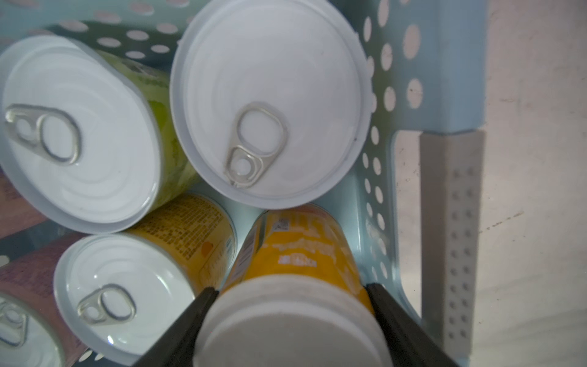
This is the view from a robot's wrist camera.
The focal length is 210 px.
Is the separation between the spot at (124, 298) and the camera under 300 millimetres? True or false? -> True.
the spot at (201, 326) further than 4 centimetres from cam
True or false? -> True.
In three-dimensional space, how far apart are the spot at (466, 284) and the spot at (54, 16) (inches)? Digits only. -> 6.8
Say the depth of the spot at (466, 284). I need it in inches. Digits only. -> 2.7
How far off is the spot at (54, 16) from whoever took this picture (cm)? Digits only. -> 7.6
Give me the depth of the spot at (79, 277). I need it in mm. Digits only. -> 104
